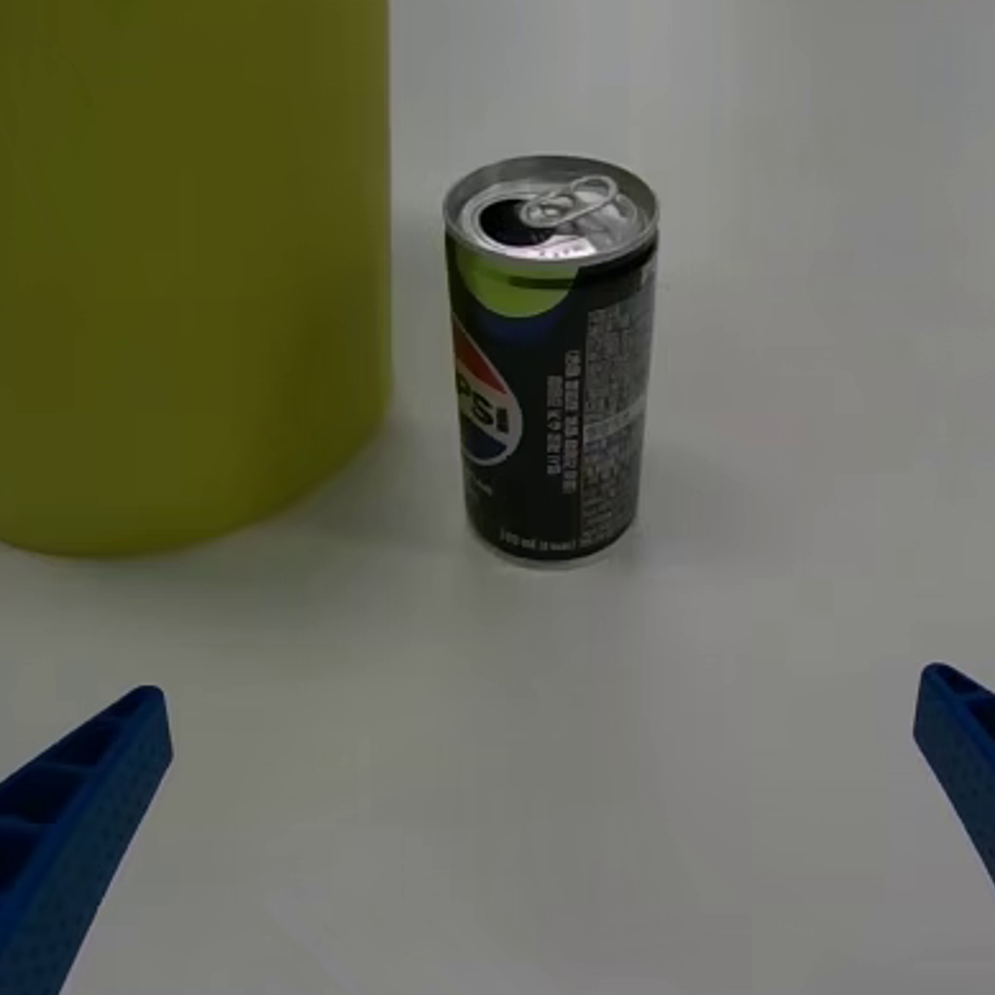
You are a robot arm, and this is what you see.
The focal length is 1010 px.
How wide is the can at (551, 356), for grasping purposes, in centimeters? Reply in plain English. In reality, the can at (551, 356) is 5.0 centimeters wide.
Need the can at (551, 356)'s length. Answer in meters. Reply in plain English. The maximum extent of the can at (551, 356) is roughly 0.111 meters.
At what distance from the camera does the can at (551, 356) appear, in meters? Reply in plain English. The distance from the camera to the can at (551, 356) is 0.239 meters.
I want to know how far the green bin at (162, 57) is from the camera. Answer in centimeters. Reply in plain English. The z-distance from the camera to the green bin at (162, 57) is 20.6 centimeters.
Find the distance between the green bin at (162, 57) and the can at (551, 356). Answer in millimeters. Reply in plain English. In the real scene, the green bin at (162, 57) and the can at (551, 356) are separated by 106 millimeters, point to point.
